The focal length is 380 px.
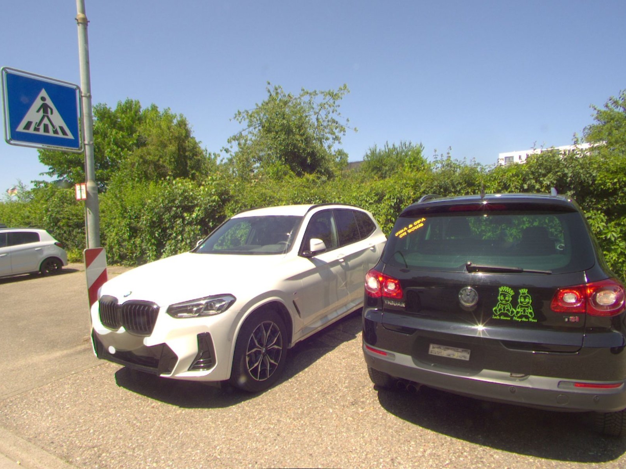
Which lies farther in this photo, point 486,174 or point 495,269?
point 486,174

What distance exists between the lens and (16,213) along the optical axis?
1744cm

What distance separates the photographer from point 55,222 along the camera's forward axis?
1484 centimetres

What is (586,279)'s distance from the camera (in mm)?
2181

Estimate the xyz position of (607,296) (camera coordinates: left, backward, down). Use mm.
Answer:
(-1703, -2283, 348)

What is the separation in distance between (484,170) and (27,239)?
13395 millimetres

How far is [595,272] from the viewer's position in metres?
2.21

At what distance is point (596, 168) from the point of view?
6.82m

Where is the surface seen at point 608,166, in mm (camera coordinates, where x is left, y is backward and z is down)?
(-5141, -6900, -1137)

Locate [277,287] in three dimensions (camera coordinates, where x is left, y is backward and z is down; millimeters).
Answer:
(331, -3614, 485)

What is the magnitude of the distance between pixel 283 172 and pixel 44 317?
885cm

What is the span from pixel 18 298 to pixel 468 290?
30.6 ft

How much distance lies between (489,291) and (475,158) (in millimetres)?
7044

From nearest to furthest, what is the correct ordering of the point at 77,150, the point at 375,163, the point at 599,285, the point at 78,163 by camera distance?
the point at 599,285, the point at 77,150, the point at 78,163, the point at 375,163

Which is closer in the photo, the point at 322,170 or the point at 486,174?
the point at 486,174

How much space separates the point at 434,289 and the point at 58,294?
8643 mm

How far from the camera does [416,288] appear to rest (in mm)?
2599

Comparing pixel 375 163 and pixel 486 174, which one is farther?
pixel 375 163

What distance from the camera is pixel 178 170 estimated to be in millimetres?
16404

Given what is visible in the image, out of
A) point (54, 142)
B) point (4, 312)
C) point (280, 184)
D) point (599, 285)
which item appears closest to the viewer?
point (599, 285)

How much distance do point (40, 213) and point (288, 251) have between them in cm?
1663

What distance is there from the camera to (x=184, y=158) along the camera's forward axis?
56.2 ft

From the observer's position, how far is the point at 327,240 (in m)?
4.77
